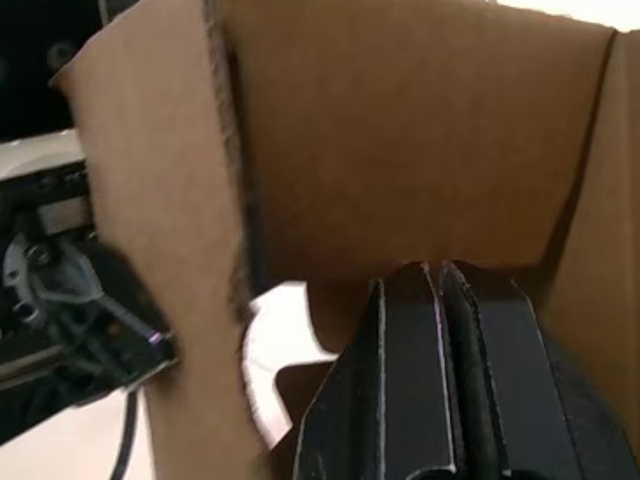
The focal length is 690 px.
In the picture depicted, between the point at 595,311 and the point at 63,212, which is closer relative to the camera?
the point at 595,311

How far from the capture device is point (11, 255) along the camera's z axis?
0.632 feet

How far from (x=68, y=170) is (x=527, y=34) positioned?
13.2 cm

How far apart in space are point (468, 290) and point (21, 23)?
0.151 m

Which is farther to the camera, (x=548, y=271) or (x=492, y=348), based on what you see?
(x=548, y=271)

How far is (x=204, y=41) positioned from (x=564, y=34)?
59mm

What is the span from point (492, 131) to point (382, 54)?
0.077 ft

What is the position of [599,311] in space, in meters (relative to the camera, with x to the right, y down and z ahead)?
(0.049, 0.013, 0.116)

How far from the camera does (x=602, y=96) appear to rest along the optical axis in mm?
110

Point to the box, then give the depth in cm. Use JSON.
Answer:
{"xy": [400, 138], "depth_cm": 9.6}

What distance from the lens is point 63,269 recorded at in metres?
0.168

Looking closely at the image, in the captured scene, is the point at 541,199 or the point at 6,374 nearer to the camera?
the point at 541,199

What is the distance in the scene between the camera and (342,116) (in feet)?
0.296

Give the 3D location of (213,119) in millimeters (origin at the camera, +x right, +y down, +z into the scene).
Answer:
(-11, -13, 75)

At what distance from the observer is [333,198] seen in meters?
0.096

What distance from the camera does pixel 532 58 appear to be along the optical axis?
0.101 m

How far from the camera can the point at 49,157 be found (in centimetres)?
19.2

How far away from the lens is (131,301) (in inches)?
5.44
